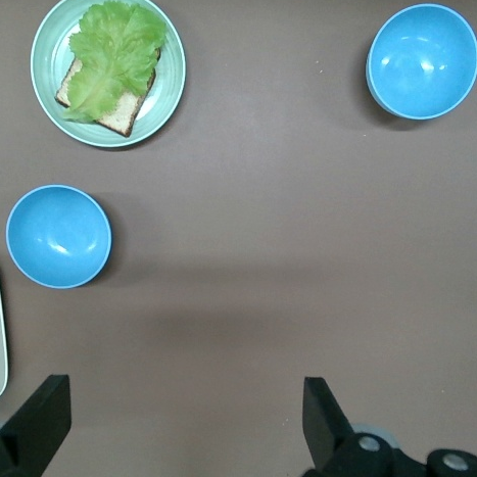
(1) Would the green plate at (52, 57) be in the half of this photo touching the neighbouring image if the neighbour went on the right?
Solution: No.
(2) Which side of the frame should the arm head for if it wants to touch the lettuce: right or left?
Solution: Left.
